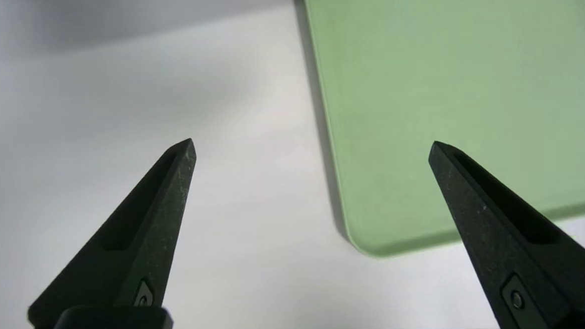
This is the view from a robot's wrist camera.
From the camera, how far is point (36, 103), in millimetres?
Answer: roughly 262 mm
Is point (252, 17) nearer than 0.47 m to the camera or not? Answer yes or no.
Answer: yes
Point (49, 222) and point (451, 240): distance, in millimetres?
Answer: roughly 360 mm
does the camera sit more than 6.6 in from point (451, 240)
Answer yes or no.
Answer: yes
